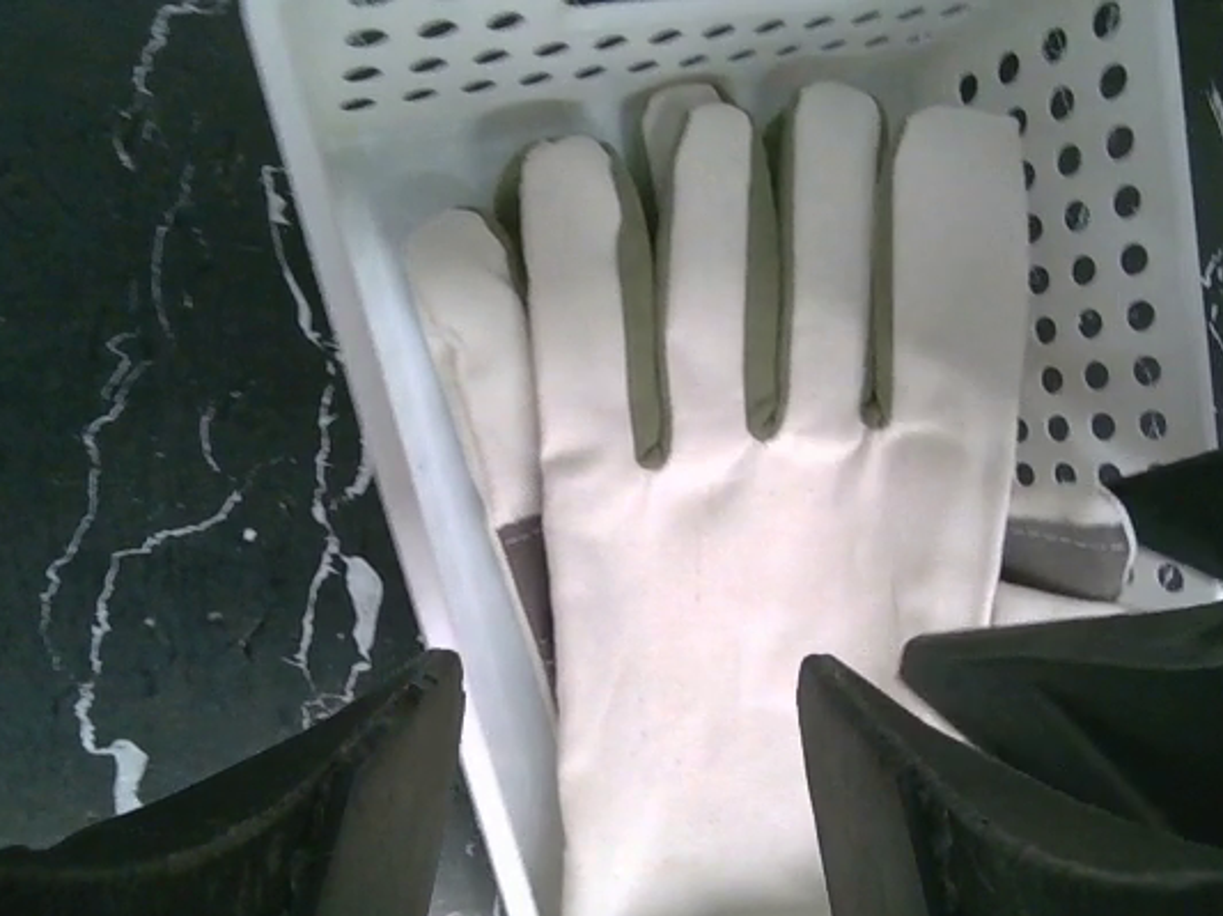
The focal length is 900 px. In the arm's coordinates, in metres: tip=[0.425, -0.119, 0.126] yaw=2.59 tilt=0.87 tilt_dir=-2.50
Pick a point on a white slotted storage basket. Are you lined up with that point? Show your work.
White slotted storage basket: pixel (404, 102)
Where the gripper would land if lowered vertically: (480, 598)
Gap right in the image ≈ -0.021 m
Gap up in the image ≈ 0.122 m
Image right, in the arm's axes = (cos(yaw), sin(yaw)) = (cos(2.59), sin(2.59)) = (-0.852, 0.524)
Image up, in the arm's axes = (-sin(yaw), cos(yaw)) = (-0.524, -0.852)
Move = gap right * image right + gap up * image up = -0.021 * (-0.852, 0.524) + 0.122 * (-0.524, -0.852) = (-0.046, -0.115) m
Target = tip + move = (0.425, -0.119) + (-0.046, -0.115) = (0.379, -0.234) m
Distance to move = sqrt((-0.046)^2 + (-0.115)^2) = 0.124 m
Lined up (within 0.02 m)? 0.124 >= 0.02, so no
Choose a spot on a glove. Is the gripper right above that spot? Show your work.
Glove: pixel (760, 460)
Where the gripper would land if lowered vertically: (480, 598)
Gap right in the image ≈ 0.076 m
Gap up in the image ≈ 0.039 m
Image right, in the arm's axes = (cos(yaw), sin(yaw)) = (cos(2.59), sin(2.59)) = (-0.852, 0.524)
Image up, in the arm's axes = (-sin(yaw), cos(yaw)) = (-0.524, -0.852)
Move = gap right * image right + gap up * image up = 0.076 * (-0.852, 0.524) + 0.039 * (-0.524, -0.852) = (-0.085, 0.007) m
Target = tip + move = (0.425, -0.119) + (-0.085, 0.007) = (0.340, -0.112) m
Distance to move = sqrt((-0.085)^2 + 0.007^2) = 0.085 m
Lined up (within 0.02 m)? 0.085 >= 0.02, so no
